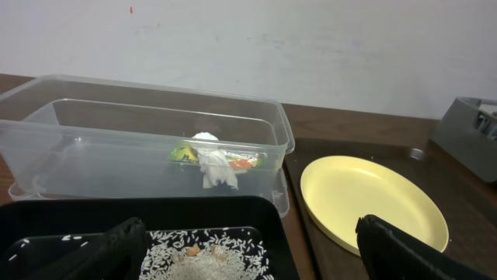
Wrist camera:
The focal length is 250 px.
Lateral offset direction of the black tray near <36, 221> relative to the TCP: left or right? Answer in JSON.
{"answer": "left"}
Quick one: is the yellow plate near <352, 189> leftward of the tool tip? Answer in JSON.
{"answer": false}
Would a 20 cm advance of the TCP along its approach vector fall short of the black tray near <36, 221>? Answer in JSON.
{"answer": false}
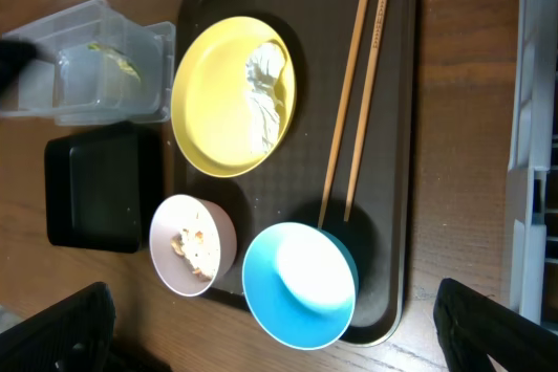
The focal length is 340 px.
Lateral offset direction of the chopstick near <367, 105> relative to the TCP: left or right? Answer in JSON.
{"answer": "right"}
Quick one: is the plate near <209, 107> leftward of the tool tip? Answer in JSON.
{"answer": true}
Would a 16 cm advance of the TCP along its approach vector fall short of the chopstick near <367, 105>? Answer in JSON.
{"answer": true}
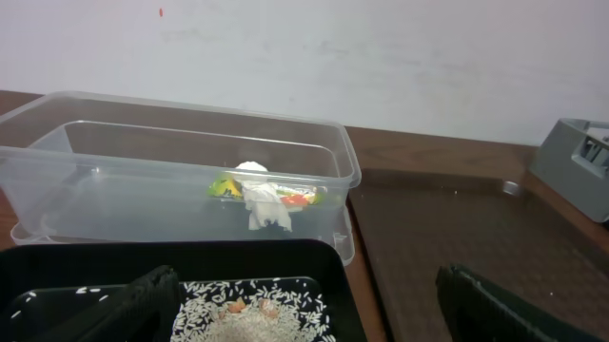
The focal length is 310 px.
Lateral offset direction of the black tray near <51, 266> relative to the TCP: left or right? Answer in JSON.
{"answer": "left"}
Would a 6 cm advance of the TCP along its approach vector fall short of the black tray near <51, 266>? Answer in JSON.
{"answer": true}
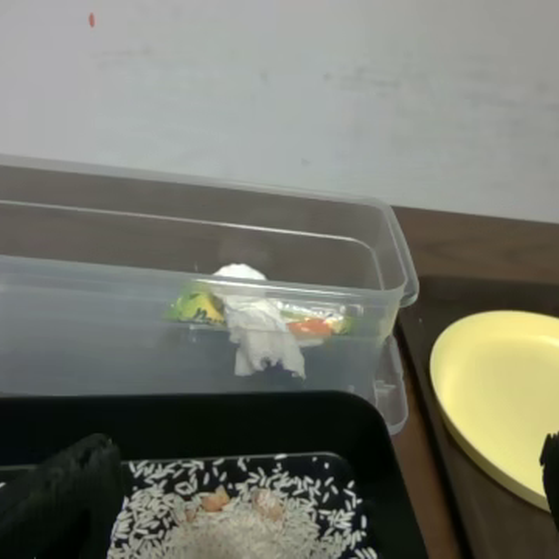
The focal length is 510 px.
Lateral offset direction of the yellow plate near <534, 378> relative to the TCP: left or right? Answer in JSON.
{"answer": "right"}
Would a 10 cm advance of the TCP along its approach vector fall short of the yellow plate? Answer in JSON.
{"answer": true}
